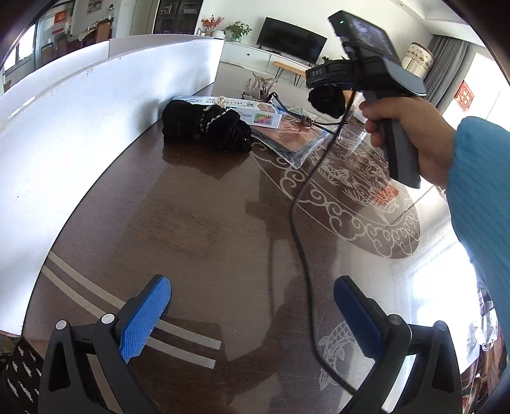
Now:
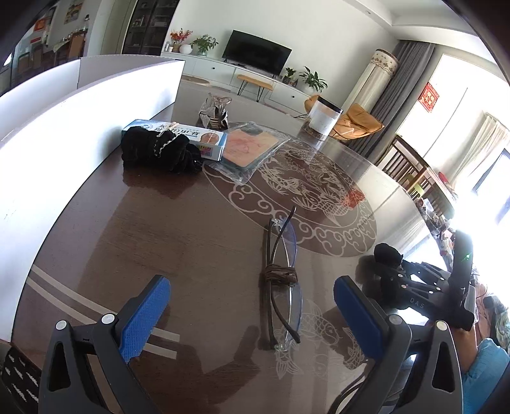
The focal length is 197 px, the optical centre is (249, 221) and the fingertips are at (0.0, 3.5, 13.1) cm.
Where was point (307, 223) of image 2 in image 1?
[358, 218]
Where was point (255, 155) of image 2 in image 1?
[305, 141]
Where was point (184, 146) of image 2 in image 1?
[235, 121]
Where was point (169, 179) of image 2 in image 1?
[214, 159]
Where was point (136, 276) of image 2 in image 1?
[170, 270]
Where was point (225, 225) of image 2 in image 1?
[276, 215]
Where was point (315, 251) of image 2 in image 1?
[366, 249]
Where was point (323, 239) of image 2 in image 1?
[374, 237]
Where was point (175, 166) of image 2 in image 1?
[224, 143]
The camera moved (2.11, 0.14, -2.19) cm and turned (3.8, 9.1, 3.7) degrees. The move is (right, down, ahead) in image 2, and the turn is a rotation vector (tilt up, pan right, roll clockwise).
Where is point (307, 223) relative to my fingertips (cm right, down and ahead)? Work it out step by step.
Match in image 1: (358, 218)
Lens distortion: too large to triangulate
Depth by eye ≈ 25.1 cm
Right of the camera = (x − centre x) × depth / focal length = (307 − 249) × 25.1 / 197 = 7.4 cm
Down from the camera = (y − centre y) × depth / focal length = (223 − 221) × 25.1 / 197 = 0.3 cm
From the fingertips = (right, down, depth) − fingertips = (7.4, 0.3, 25.1) − (0.0, 3.5, 13.1) = (7.4, -3.2, 12.0) cm
If I closed now, would that point be between the fingertips? no
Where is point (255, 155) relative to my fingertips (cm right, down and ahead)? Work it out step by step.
Match in image 1: (305, 141)
Lens distortion: too large to triangulate
Depth by eye ≈ 28.9 cm
Right of the camera ≈ 0.8 cm
Down from the camera ≈ -10.1 cm
From the fingertips = (right, down, depth) − fingertips = (0.8, -10.1, 28.9) − (0.0, 3.5, 13.1) = (0.8, -13.6, 15.8) cm
If I closed now, would that point be between the fingertips? no
